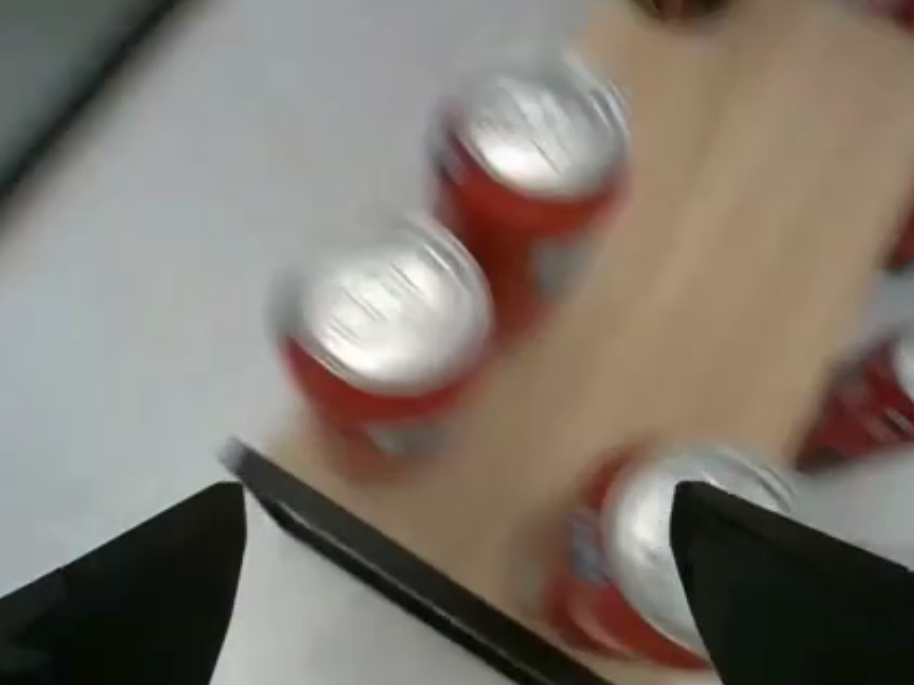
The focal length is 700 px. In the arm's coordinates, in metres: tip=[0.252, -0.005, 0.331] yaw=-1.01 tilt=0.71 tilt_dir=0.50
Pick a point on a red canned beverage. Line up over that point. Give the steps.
Red canned beverage: pixel (912, 393)
Where the gripper would land: (378, 618)
Gap right in the picture ≈ 0.261 m
Gap up in the picture ≈ 0.100 m
Picture right, in the arm's axes = (cos(yaw), sin(yaw)) = (cos(-1.01), sin(-1.01)) = (0.532, -0.847)
Picture up, in the arm's axes = (-sin(yaw), cos(yaw)) = (0.847, 0.532)
Move = gap right * picture right + gap up * picture up = 0.261 * (0.532, -0.847) + 0.100 * (0.847, 0.532) = (0.224, -0.168) m
New position = tip + move = (0.252, -0.005) + (0.224, -0.168) = (0.476, -0.173) m
Length of the move = sqrt(0.224^2 + (-0.168)^2) = 0.280 m
Lined up already (within 0.02 m)? 0.280 >= 0.02, so no
